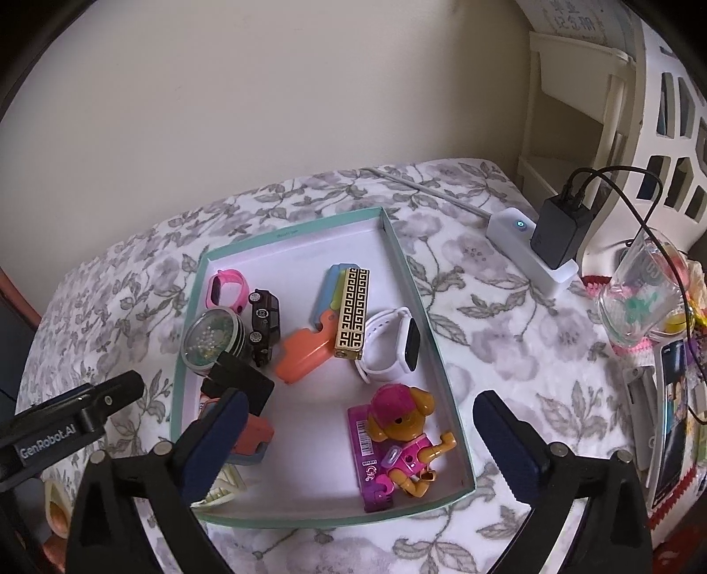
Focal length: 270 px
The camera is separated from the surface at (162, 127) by 31.6 cm.
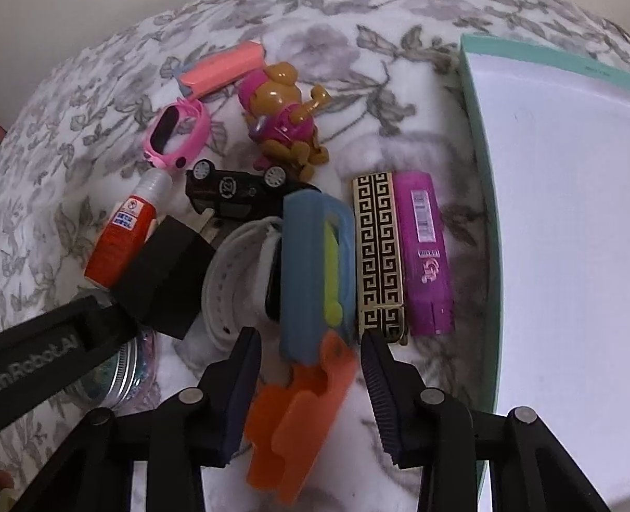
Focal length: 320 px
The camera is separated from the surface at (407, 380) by 8.5 cm.
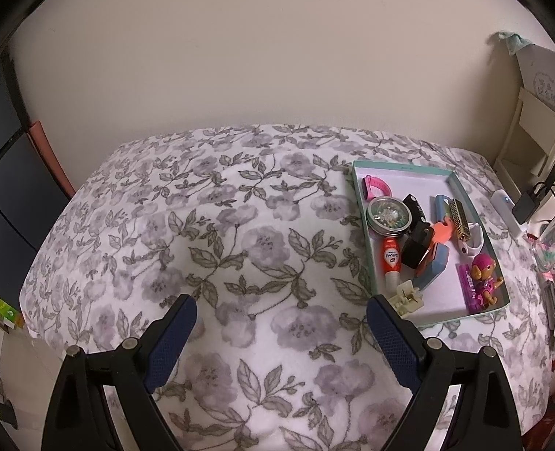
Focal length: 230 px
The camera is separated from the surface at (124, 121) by 64.8 cm.
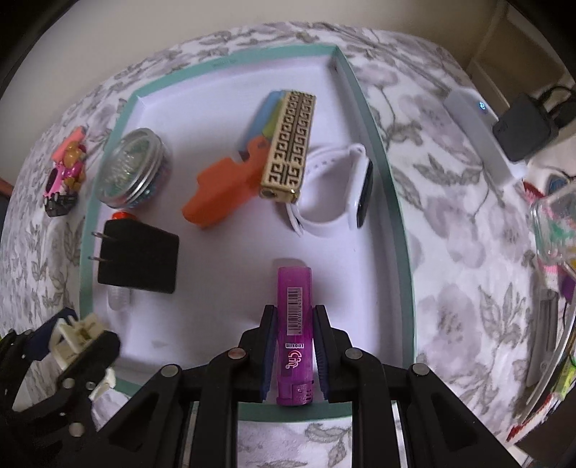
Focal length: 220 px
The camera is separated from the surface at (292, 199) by 11.2 cm.
